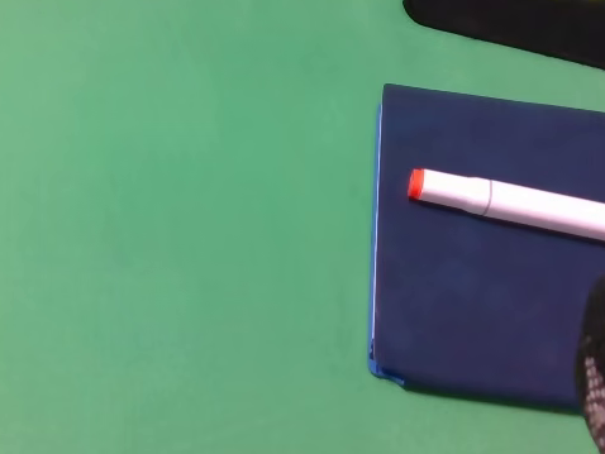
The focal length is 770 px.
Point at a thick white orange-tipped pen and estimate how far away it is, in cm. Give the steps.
Pixel: (495, 200)
Opposite edges: (516, 223), (524, 187)
Apparent size = sqrt((524 - 516)^2 + (223 - 187)^2) = 37 px
Actual size: about 1.8 cm
Depth = focal length * actual size / apparent size = 770 * 1.8 / 37 = 37.5 cm
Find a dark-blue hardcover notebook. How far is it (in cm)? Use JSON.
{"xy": [479, 299], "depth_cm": 36.4}
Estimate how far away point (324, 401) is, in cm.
34.7
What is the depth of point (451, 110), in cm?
41.4
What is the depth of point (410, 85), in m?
0.44
